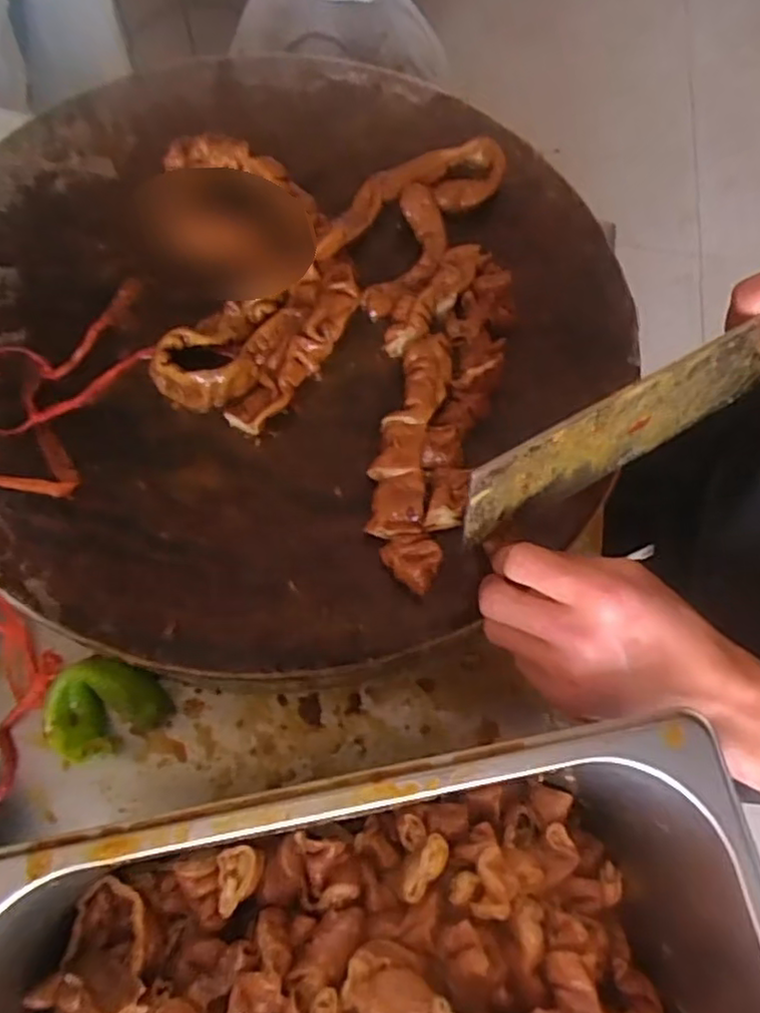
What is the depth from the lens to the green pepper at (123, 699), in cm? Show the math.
Opposite edges: (45, 738), (157, 678)
Real size across the view ≈ 7.4 cm
Size in the image = √((157 − 45)² + (738 − 678)²) = 127 px
Focal length ≈ 660 px
Depth = focal length × real size / size in the image = 660 × 7.4 / 127 = 38.5 cm
